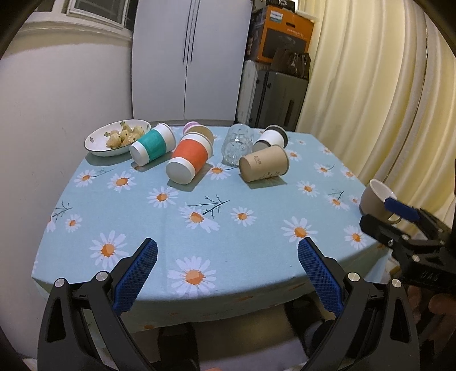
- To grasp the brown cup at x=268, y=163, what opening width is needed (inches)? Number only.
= 2.3
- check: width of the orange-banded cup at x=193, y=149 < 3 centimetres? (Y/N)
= N
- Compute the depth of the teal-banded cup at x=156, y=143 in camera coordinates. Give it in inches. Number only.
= 13.5
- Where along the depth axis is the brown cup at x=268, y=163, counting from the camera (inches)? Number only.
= 13.2
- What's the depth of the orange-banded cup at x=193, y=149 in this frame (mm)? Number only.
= 321
